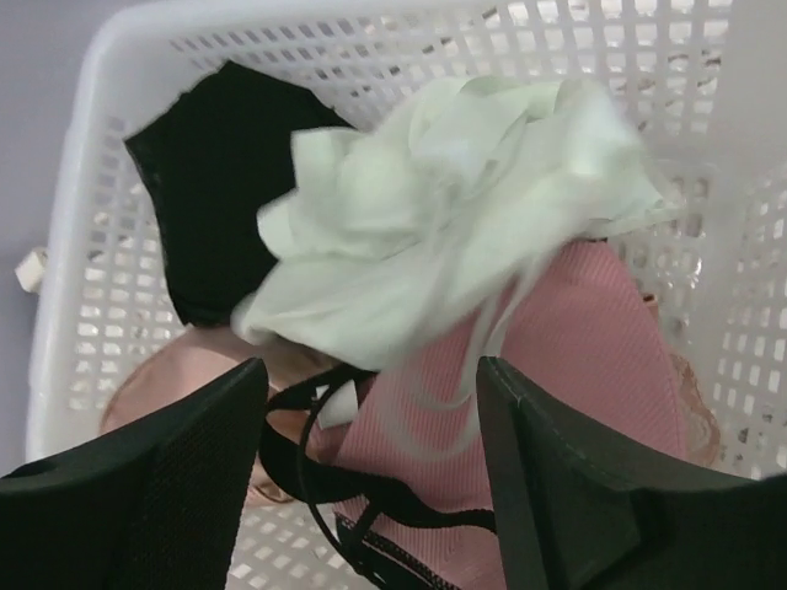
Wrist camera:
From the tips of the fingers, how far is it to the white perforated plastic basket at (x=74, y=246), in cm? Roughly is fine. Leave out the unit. 22
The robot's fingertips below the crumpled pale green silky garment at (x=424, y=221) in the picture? yes
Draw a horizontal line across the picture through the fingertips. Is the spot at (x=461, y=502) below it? yes
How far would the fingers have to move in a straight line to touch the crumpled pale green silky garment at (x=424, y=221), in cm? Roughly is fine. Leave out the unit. 7
